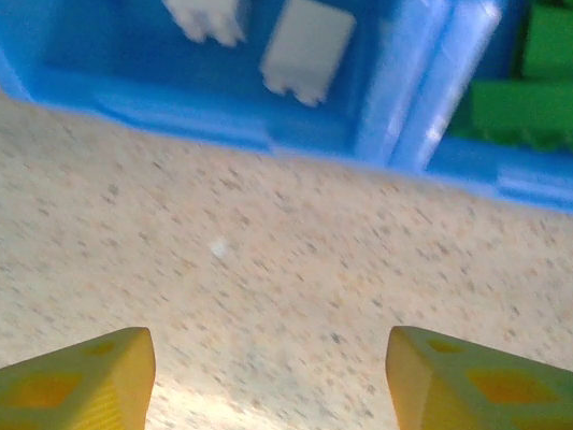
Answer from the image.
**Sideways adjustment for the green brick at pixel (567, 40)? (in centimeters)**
right 12.6 cm

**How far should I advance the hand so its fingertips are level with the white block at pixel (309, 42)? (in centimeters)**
around 13.3 cm

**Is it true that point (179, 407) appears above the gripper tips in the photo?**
no

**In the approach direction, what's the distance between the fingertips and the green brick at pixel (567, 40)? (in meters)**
around 0.118 m

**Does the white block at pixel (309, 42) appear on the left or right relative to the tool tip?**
right

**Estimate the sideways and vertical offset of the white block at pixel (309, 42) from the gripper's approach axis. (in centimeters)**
right 1.9 cm, then up 4.9 cm

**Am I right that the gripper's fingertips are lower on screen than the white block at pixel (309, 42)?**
yes

